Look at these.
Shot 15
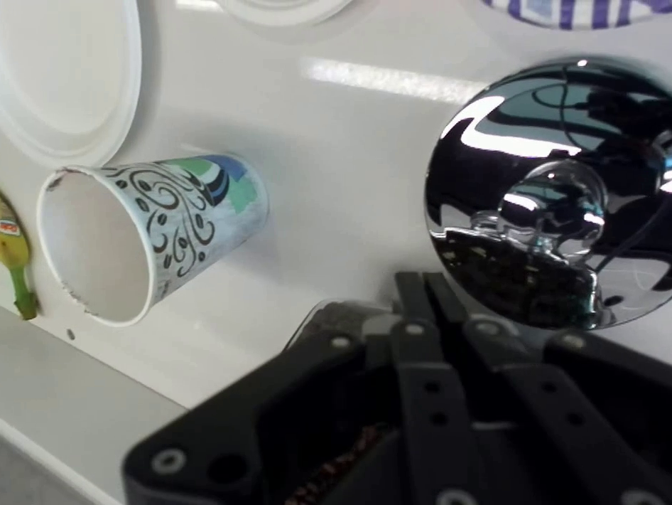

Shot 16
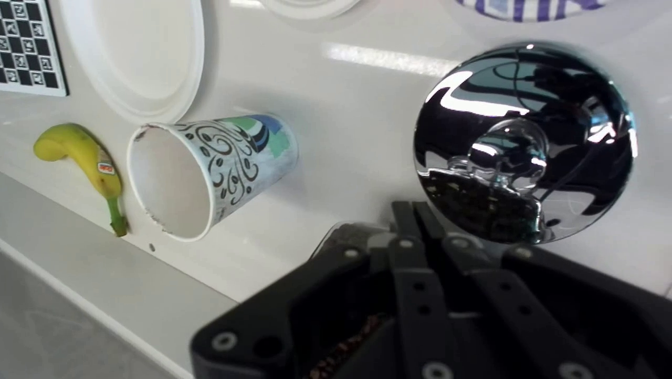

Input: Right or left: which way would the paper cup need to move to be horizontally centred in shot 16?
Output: right
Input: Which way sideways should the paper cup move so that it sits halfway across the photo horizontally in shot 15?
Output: right
